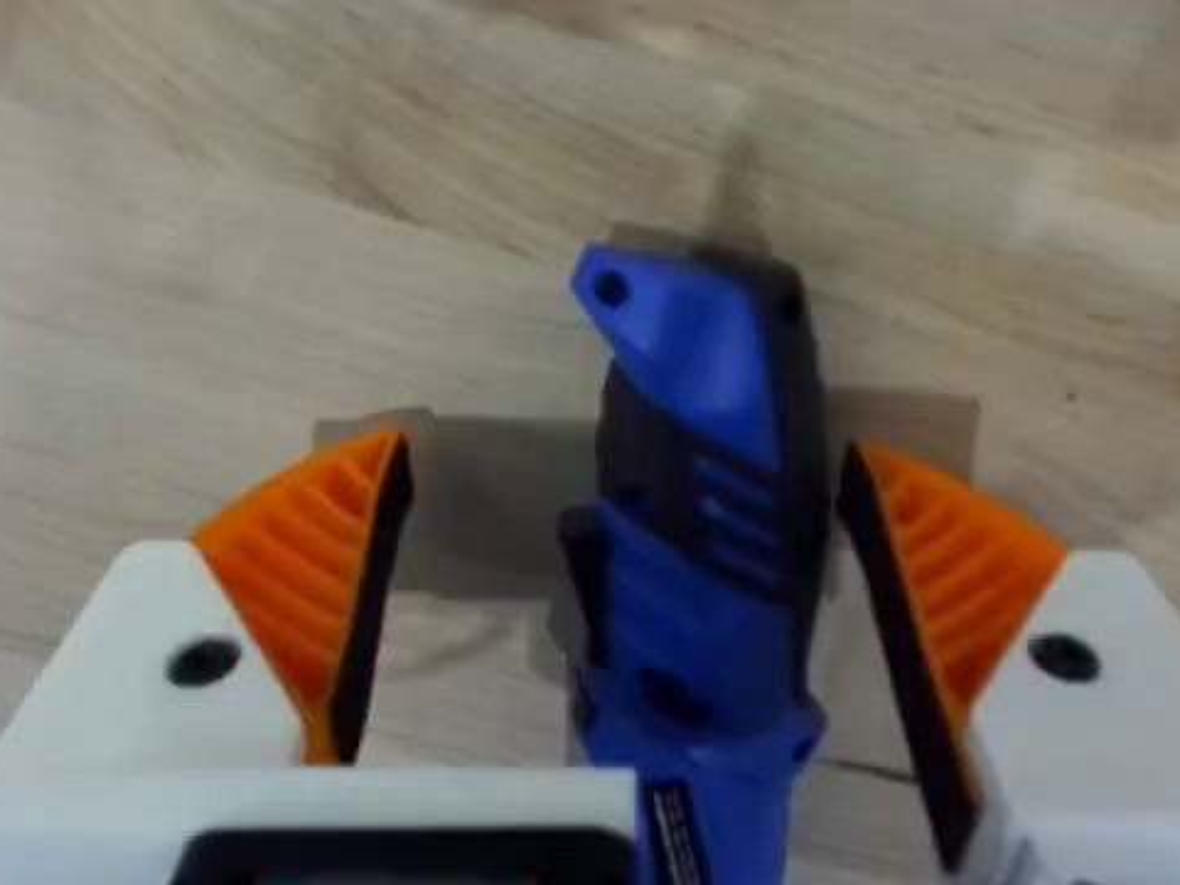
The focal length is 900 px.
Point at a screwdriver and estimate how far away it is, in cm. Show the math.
Location: (687, 468)
Edges: (568, 562), (821, 568)
Size in the image = √((821 − 568)² + (568 − 562)²) = 253 px
True size ≈ 5.6 cm
Depth = focal length × true size / size in the image = 900 × 5.6 / 253 = 19.9 cm
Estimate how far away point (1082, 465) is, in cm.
20.6
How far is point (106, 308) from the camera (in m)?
0.20
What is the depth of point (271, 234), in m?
0.20
